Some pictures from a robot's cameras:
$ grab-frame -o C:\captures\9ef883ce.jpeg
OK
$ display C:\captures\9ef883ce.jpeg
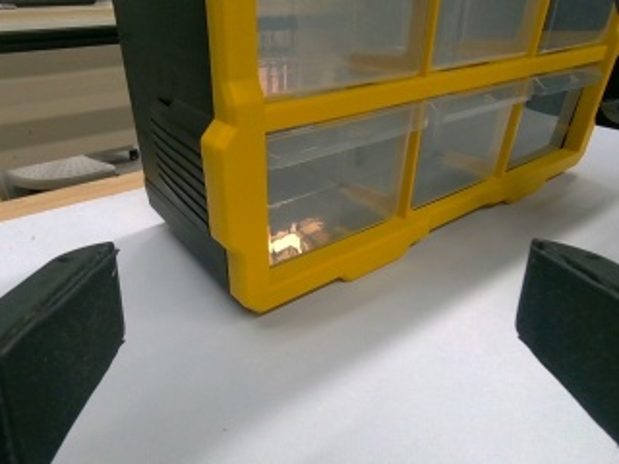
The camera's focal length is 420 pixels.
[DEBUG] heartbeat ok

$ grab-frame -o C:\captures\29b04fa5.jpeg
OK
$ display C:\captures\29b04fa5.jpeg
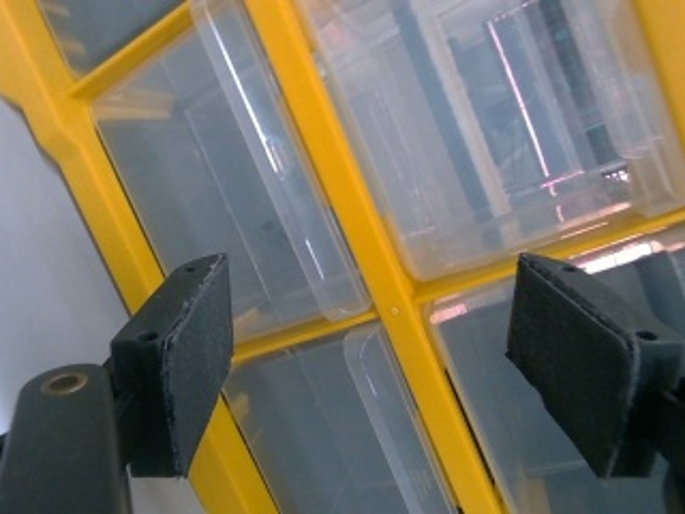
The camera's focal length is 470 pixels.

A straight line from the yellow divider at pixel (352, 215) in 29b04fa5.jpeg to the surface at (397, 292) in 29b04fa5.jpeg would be 2.9 cm long.
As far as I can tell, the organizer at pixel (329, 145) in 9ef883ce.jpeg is 22.1 cm from the camera.
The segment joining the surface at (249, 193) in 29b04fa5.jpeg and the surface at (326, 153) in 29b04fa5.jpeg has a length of 3.7 cm.
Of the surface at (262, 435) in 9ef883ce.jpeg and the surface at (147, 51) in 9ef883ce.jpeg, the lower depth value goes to the surface at (262, 435) in 9ef883ce.jpeg.
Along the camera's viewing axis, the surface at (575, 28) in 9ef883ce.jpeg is 35.4 cm out.
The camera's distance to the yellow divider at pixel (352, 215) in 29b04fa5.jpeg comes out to 15.2 cm.
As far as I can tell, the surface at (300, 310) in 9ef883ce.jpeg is 25.4 cm from the camera.
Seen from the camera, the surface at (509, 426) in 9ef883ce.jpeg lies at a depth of 19.4 cm.
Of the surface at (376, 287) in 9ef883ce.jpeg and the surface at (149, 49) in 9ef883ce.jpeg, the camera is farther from the surface at (376, 287) in 9ef883ce.jpeg.
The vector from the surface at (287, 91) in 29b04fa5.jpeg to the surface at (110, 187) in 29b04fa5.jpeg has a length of 8.5 cm.
